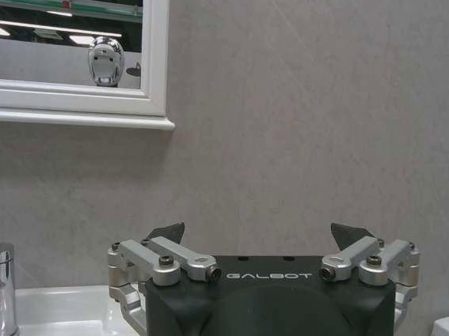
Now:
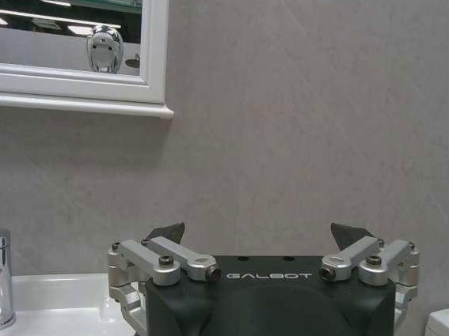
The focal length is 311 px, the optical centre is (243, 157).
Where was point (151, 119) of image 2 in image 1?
[152, 131]
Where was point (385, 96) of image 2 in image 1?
[384, 104]
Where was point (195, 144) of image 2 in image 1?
[196, 155]
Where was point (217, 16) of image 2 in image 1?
[216, 28]
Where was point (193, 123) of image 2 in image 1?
[194, 134]
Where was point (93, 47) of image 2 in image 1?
[95, 58]
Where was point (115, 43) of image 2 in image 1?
[116, 54]
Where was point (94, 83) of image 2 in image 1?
[96, 97]
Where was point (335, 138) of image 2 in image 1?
[335, 147]
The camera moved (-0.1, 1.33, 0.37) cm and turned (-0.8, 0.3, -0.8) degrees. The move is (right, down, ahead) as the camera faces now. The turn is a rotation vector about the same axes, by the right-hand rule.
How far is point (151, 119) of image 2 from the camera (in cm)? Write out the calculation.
Same point in image 1: (152, 131)
Lens distortion: small
Corrected for the turn = (152, 131) rotated by (0.8, -0.3, 0.8) degrees = (151, 125)
Parallax in y = 125 − 119 = 6 px, too small to triangulate
Depth ≈ 71.3 cm
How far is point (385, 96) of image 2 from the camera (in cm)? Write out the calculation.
Same point in image 1: (384, 104)
Lens distortion: small
Corrected for the turn = (384, 104) rotated by (0.8, -0.3, 0.8) degrees = (383, 102)
Parallax in y = 102 − 96 = 6 px, too small to triangulate
Depth ≈ 84.2 cm
